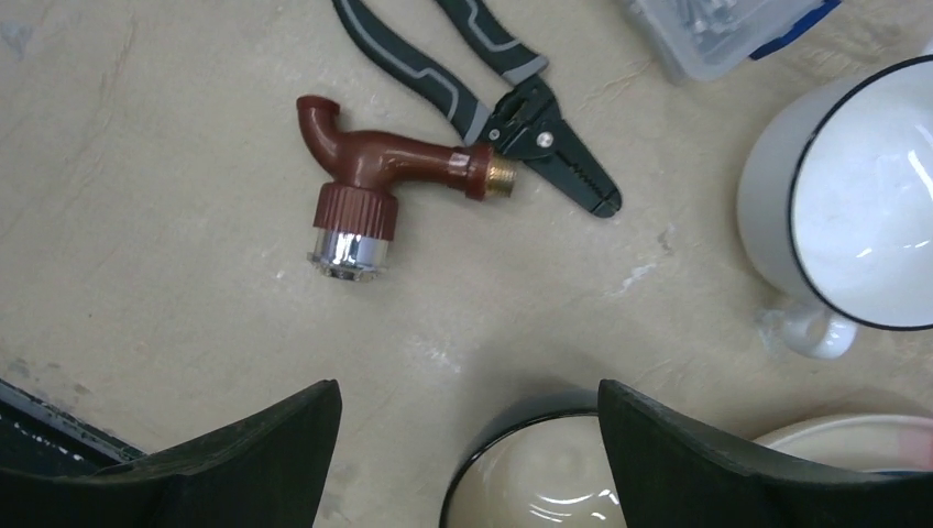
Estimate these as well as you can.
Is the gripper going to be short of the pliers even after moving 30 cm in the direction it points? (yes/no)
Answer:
No.
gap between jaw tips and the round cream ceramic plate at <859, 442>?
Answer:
21.2 cm.
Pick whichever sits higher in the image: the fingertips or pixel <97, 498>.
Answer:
The fingertips.
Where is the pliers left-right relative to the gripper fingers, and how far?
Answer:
Right 2.9 cm.
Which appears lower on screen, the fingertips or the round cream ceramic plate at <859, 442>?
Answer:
The round cream ceramic plate at <859, 442>.
